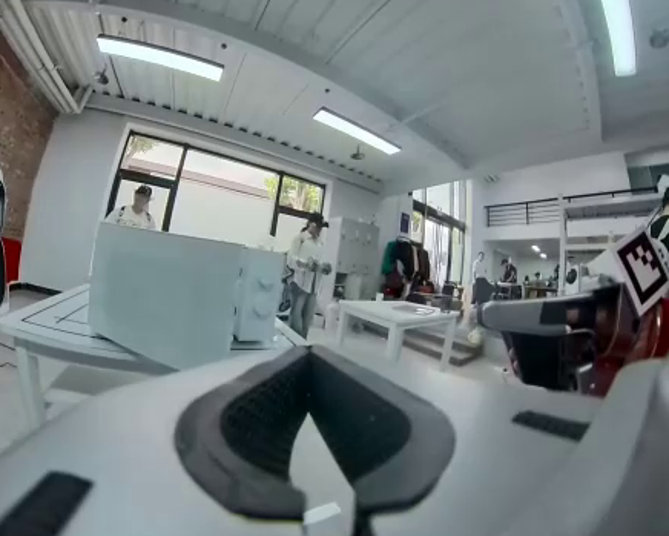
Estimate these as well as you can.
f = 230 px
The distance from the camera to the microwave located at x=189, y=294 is thirty-six centimetres.
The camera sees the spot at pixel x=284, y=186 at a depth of three hundred seventy-four centimetres.
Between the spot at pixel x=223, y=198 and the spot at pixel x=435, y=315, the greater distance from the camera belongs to the spot at pixel x=223, y=198.
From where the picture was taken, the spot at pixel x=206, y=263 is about thirty-six centimetres away.
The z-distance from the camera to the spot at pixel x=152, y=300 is thirty-five centimetres.
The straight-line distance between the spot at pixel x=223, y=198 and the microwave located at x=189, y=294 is three hundred thirty-nine centimetres.
